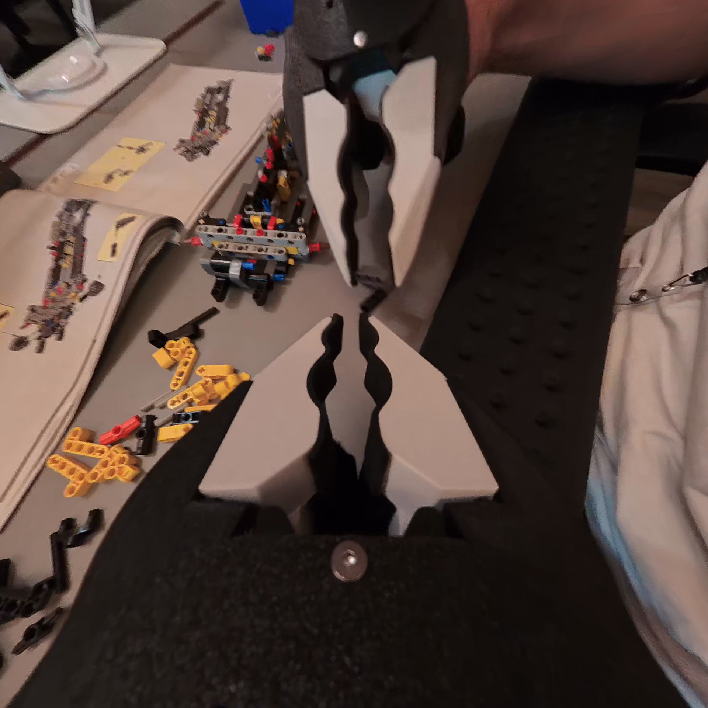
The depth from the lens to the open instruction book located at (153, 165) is 12.1 inches.
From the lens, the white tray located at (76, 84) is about 15.3 inches away.
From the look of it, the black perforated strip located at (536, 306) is 7.2 inches from the camera.
